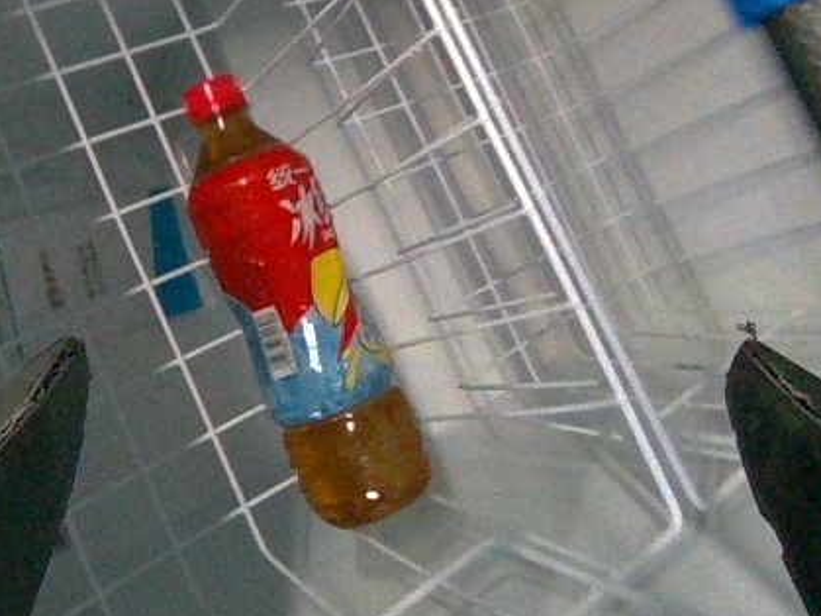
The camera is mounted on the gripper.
The drink seen at (290, 303) is at a depth of 14.5 in.
To center on the drink seen at (290, 303), the arm must translate left.
